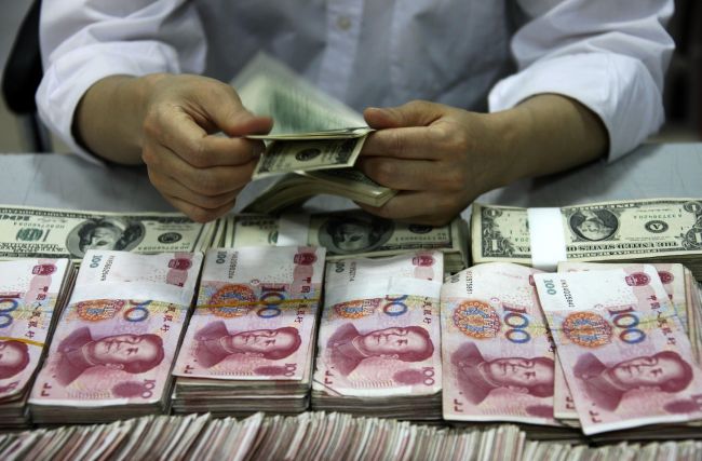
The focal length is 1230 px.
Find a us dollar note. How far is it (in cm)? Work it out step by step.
Position in the image: (308, 156)
Edges: (256, 165), (362, 147)
Span in the image = sqrt((362 - 256)**2 + (165 - 147)**2) = 108 px
Actual span ~ 6.4 cm
Distance = focal length * actual span / span in the image = 1230 * 6.4 / 108 = 72.9 cm
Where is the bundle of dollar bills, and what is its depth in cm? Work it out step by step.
Position in the image: (350, 235)
Edges: (225, 227), (467, 242)
Span in the image = sqrt((467 - 225)**2 + (242 - 227)**2) = 242 px
Actual span ~ 15.7 cm
Distance = focal length * actual span / span in the image = 1230 * 15.7 / 242 = 79.8 cm
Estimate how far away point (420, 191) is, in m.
0.764
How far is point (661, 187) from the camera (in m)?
0.829
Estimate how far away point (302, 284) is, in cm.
73.6
